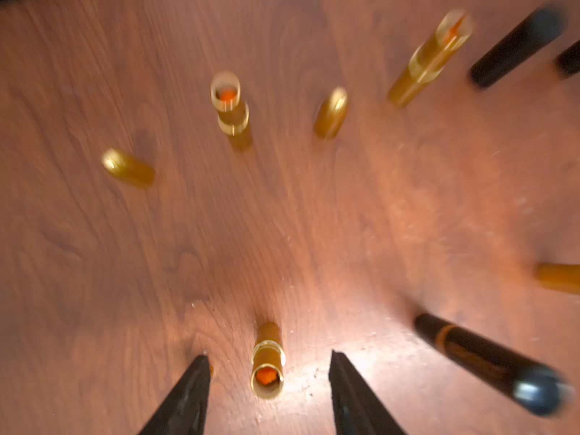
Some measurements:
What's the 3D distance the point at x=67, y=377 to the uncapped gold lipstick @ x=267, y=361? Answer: 0.169 m.
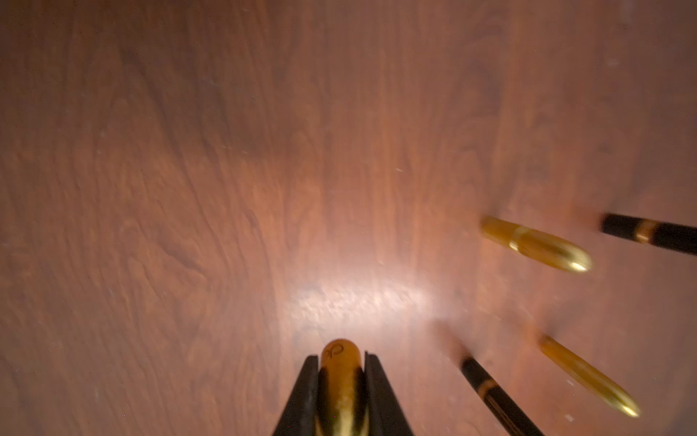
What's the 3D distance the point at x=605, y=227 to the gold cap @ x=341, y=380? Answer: 0.308 m.
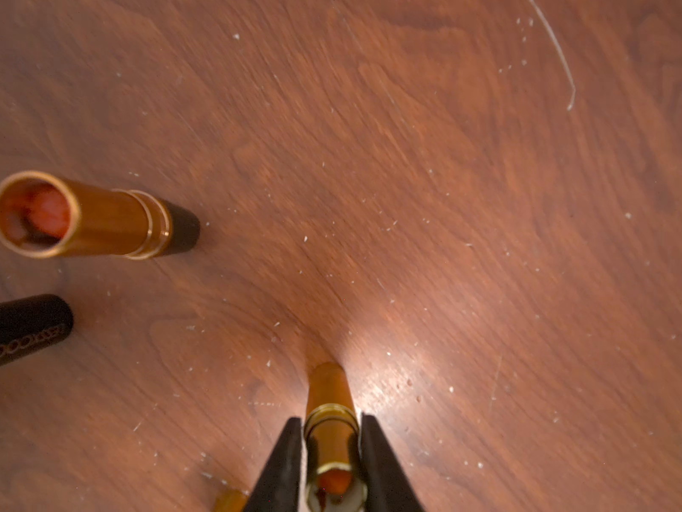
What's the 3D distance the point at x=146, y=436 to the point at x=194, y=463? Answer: 0.024 m.
